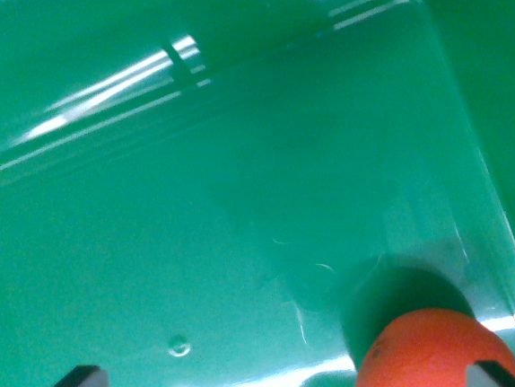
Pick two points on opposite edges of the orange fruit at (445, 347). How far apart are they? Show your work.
Physical size ≈ 5.6 cm
Edge pixels: (370, 347), (507, 347)
Size in pixels = 507 - 370 = 137 px
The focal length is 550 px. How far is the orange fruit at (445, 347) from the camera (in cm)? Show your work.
Distance = focal length × physical size / size in pixels = 550 × 5.6 / 137 = 22.5 cm
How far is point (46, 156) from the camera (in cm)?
26.4
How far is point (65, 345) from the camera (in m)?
0.275
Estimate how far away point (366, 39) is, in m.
0.257
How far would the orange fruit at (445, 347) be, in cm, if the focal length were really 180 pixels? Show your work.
Distance = focal length × physical size / size in pixels = 180 × 5.6 / 137 = 7.4 cm
